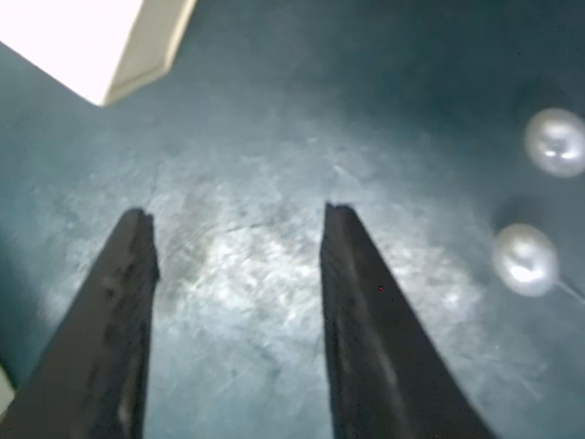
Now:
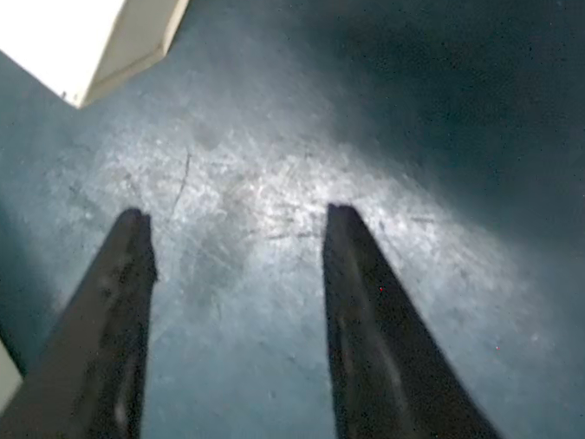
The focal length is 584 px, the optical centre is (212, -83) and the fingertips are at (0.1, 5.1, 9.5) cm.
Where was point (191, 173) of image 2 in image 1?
[159, 179]
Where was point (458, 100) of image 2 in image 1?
[374, 98]
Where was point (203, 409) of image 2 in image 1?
[173, 395]
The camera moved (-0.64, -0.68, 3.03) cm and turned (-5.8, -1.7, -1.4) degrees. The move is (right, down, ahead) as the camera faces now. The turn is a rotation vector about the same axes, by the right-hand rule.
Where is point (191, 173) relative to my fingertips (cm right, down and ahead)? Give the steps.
Same point in image 1: (159, 179)
Lens distortion: small
Without the rotation = (159, 179) rotated by (5.8, 1.7, 1.4) degrees = (173, 109)
Shift in y = 109 − 173 = -64 px
Pixels from centre = 109 − (-83) = 192 px
Depth = (focal length × move down − pixels from centre × move ahead) / shift = (584 × (-0.68) − 192 × 3.03) / (-64) = (-397.12 − 581.76) / (-64) = -978.88 / (-64) = 15.3 cm
Right of the camera ≈ -0.6 cm
Down from the camera ≈ 6.3 cm
From the fingertips = (right, down, depth) − fingertips = (-0.6, 6.3, 15.3) − (0.1, 5.1, 9.5) = (-0.7, 1.2, 5.8) cm
Between the fingers? no
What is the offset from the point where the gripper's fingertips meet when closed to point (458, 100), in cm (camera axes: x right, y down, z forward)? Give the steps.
Same point in image 1: (374, 98)
Lens distortion: small
Without the rotation = (374, 98) rotated by (5.8, 1.7, 1.4) degrees = (385, 40)
Shift in x = 385 − 458 = -73 px
Pixels from centre = 385 − 212 = 173 px
Depth = (focal length × move right − pixels from centre × move ahead) / shift = (584 × (-0.64) − 173 × 3.03) / (-73) = (-373.76 − 524.19) / (-73) = -897.95 / (-73) = 12.3 cm
Right of the camera ≈ 5.2 cm
Down from the camera ≈ 3.6 cm
From the fingertips = (right, down, depth) − fingertips = (5.2, 3.6, 12.3) − (0.1, 5.1, 9.5) = (5.1, -1.5, 2.8) cm
Between the fingers? no
